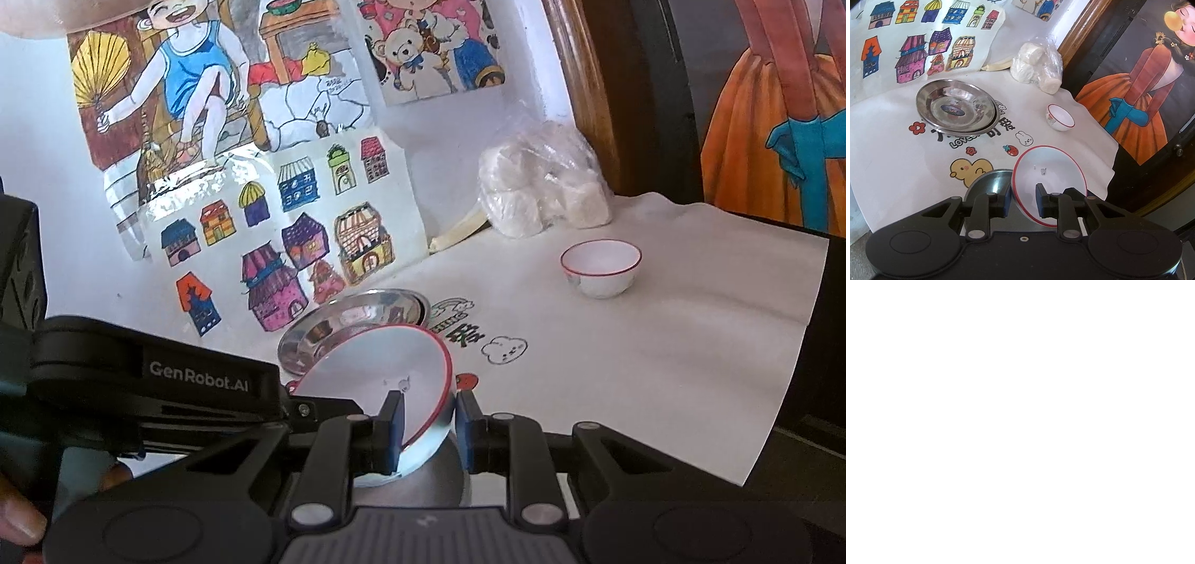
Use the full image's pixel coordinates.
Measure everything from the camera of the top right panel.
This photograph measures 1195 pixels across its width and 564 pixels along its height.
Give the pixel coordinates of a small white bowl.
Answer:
(1060, 117)

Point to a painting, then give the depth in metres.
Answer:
[1137,96], 0.701 metres

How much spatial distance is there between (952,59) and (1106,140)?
1.913ft

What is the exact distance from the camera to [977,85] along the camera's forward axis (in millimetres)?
406

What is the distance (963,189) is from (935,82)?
0.228 m

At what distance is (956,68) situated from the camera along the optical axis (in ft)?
1.294

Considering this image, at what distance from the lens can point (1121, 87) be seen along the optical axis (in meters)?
0.733

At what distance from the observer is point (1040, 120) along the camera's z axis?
433 millimetres

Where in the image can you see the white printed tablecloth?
[903,155]

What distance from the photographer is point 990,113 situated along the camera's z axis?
31.1 centimetres

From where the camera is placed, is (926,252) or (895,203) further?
(895,203)

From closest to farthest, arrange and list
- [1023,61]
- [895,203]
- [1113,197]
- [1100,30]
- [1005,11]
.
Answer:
[895,203]
[1005,11]
[1023,61]
[1100,30]
[1113,197]

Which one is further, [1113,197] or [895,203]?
[1113,197]

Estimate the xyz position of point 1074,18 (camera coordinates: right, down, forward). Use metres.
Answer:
(0.221, -0.534, 0.535)

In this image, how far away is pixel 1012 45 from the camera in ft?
1.654

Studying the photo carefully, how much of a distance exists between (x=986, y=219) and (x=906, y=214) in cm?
16.3

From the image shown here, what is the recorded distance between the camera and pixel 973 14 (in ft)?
0.945

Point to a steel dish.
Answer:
[987,181]

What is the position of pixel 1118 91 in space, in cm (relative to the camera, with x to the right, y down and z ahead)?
(52.1, -27.6, 75.4)

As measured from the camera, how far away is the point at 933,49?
282 mm

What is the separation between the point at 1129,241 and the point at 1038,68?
55.4 cm
